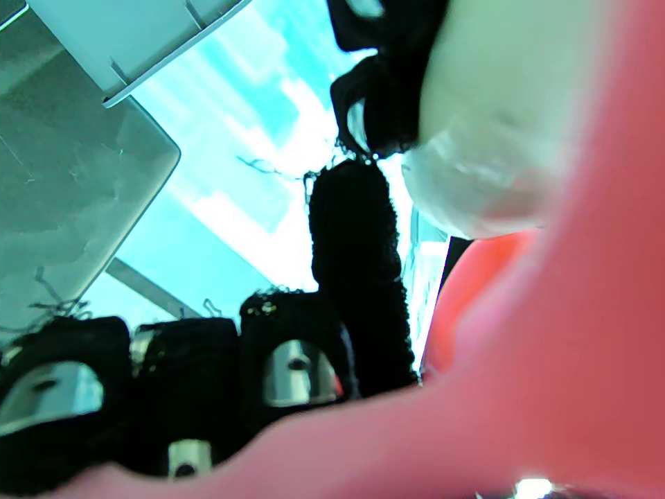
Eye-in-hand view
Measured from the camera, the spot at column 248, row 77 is 0.595 m away.
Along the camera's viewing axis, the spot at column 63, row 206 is 0.389 m out.
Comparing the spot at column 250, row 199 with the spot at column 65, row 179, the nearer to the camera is the spot at column 65, row 179.
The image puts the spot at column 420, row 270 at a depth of 1.026 m.
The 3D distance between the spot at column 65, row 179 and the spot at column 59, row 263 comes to 0.090 m.
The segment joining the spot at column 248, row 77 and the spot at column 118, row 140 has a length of 0.244 m.
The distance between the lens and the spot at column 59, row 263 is 0.383 m.
